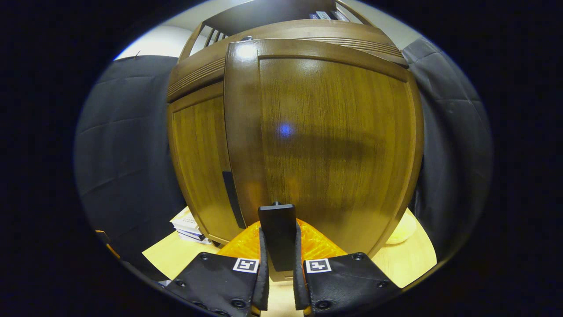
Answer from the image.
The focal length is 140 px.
Prompt: Could you work out the distance between the spot at (288,92) and the spot at (355,236) in centimetres? No need to be exact. Use a full sentence.
Response: In the real scene, the spot at (288,92) and the spot at (355,236) are separated by 21 cm, point to point.

Prompt: Could you work out the distance between the spot at (354,64) and the spot at (373,134) in centimetres? No need to be exact. Use a full sentence.
Response: In the real scene, the spot at (354,64) and the spot at (373,134) are separated by 8 cm, point to point.

Prompt: Could you work out the distance between the spot at (257,80) and the spot at (272,62) in centimetres? No need to be exact. Use a full sentence.
Response: In the real scene, the spot at (257,80) and the spot at (272,62) are separated by 3 cm, point to point.

Prompt: closest to cam between the spot at (355,236) and the spot at (257,80)? Use a full sentence.
Response: Depth-wise, of the spot at (355,236) and the spot at (257,80), the nearer is the spot at (257,80).

Prompt: i need the depth for the spot at (274,64)
In centimetres, please. No need to be exact. Use a full sentence.
Response: The camera depth at the spot at (274,64) is 10 cm.

Prompt: The spot at (373,134) — depth in centimetres? No need to be exact. Use a full sentence.
Response: The camera sees the spot at (373,134) at a depth of 11 cm.

Prompt: Is the spot at (354,64) less than 7.2 cm out from the lens?
Response: Nope

Prompt: Tell me how far into the scene the spot at (288,92) sits, measured from the camera. In centimetres, please. No need to be exact. Use a full sentence.
Response: By my estimate, the spot at (288,92) is 11 cm from the camera.

